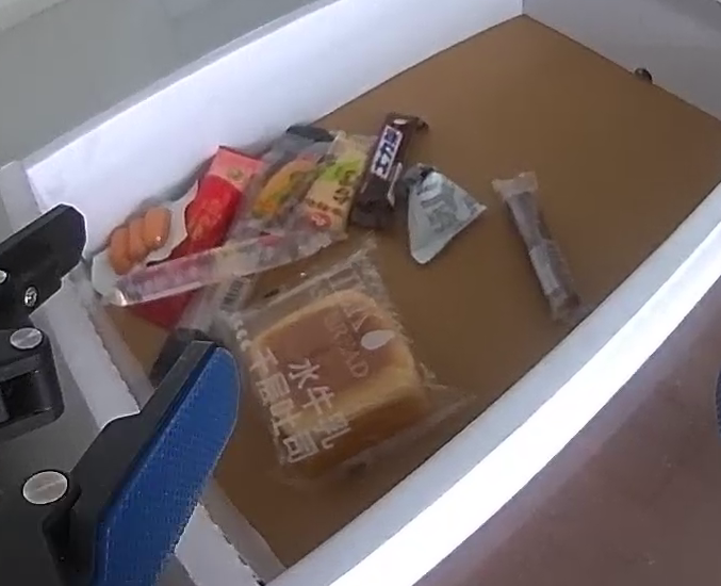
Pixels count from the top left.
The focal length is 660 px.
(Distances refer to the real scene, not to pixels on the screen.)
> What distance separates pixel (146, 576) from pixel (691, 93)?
19.7 in
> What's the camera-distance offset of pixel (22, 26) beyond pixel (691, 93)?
47.9 in
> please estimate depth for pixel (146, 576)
3.3 in
